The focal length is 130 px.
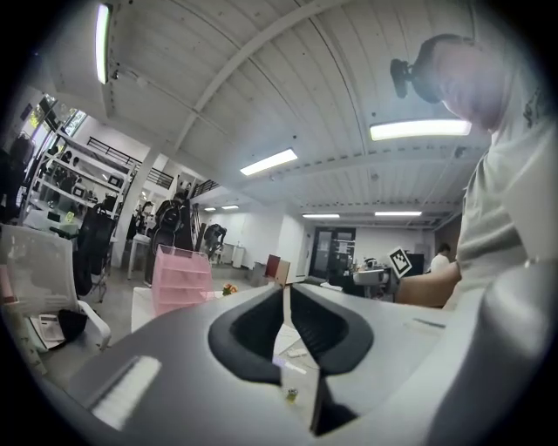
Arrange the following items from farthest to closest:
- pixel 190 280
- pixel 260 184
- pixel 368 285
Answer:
pixel 260 184 > pixel 190 280 > pixel 368 285

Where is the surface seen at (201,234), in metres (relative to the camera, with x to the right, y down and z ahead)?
(-3.063, 0.507, 4.609)

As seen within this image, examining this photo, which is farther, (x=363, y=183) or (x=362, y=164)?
(x=363, y=183)

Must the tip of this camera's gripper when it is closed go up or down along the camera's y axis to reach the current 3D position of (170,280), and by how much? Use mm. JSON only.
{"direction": "down", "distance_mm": 194}

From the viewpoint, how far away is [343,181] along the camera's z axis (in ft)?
8.86

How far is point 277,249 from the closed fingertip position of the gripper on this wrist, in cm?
395.2

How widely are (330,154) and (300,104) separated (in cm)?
99.4

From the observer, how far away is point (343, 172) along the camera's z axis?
7.963 ft

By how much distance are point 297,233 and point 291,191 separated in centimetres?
173.4

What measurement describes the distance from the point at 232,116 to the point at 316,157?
1552 millimetres

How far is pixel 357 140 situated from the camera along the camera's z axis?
160.9cm

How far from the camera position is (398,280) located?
22.0 centimetres

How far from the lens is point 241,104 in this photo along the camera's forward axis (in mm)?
1401

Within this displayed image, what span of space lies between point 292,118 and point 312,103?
0.36 metres

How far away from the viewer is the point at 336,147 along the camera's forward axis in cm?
186.6

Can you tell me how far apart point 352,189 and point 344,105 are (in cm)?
204.9

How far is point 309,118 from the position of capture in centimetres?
149.4

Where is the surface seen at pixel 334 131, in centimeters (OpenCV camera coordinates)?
(76.2, -129.4, 160.0)

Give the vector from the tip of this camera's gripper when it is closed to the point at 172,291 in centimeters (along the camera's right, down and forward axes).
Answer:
(-46.9, 24.2, 31.2)

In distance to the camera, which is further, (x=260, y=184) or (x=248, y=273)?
(x=248, y=273)

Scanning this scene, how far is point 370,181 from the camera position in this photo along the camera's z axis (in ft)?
7.91

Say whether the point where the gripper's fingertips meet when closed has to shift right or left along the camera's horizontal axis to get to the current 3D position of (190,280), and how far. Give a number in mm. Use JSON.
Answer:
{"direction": "left", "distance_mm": 419}

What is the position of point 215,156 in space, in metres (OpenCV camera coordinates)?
(-1.500, -1.502, 2.651)

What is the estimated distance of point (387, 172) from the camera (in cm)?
201.7

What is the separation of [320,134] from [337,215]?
2447mm

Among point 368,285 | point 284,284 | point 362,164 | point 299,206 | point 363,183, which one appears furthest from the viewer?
point 299,206

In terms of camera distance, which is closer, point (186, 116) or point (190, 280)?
point (190, 280)
